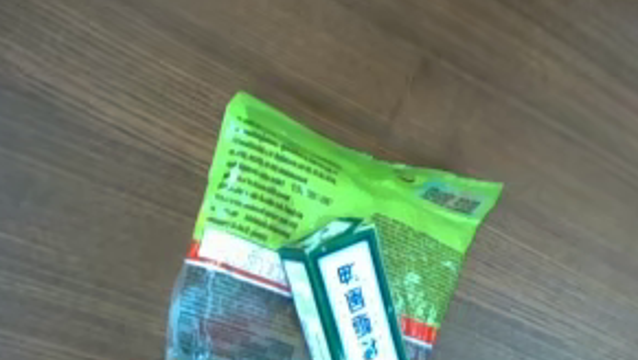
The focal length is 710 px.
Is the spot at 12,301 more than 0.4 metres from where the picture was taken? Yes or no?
No
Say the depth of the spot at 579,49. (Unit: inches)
Roughly 15.4 inches from the viewpoint.
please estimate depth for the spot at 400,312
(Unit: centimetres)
That's 32.2 centimetres.
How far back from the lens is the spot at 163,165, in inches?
Roughly 12.2 inches from the viewpoint.
